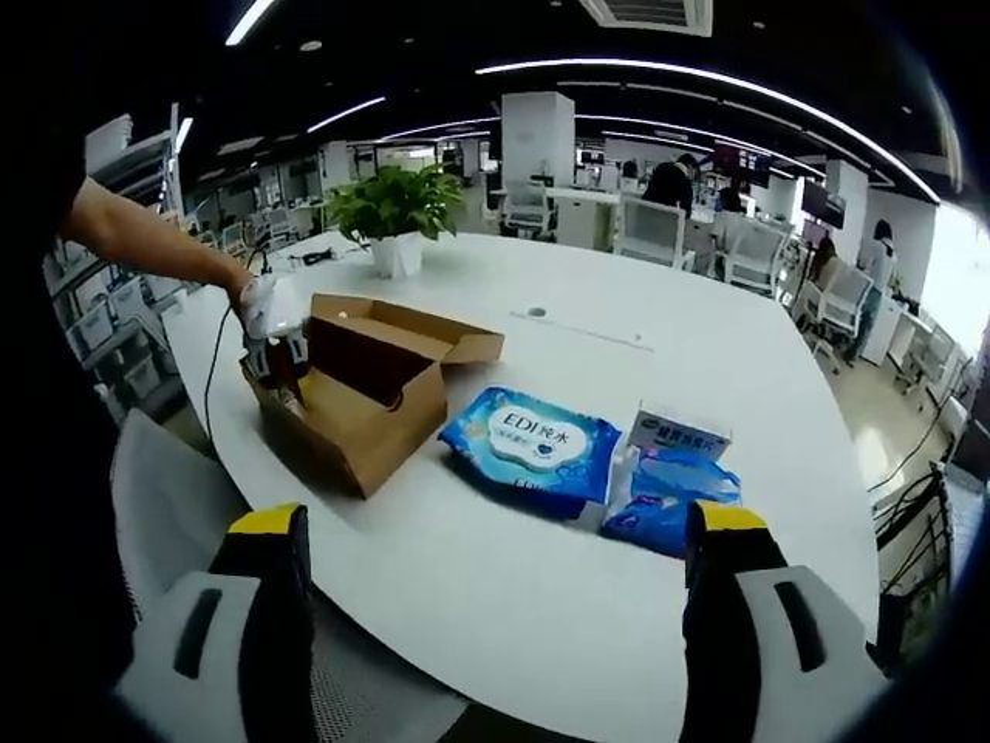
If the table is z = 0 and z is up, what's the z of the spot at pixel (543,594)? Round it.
Its height is 0 cm.

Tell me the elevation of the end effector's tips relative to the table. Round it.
I'd estimate 18 cm.

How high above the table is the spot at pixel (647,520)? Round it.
Its height is 3 cm.

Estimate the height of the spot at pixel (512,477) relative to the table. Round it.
It's 3 cm up.

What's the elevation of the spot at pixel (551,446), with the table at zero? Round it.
It's 4 cm up.

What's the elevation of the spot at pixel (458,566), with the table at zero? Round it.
Its height is 0 cm.

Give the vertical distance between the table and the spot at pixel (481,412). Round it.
Its height is 4 cm.

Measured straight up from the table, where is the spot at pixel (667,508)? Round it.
It's 4 cm up.

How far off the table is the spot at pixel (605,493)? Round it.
Its height is 4 cm.

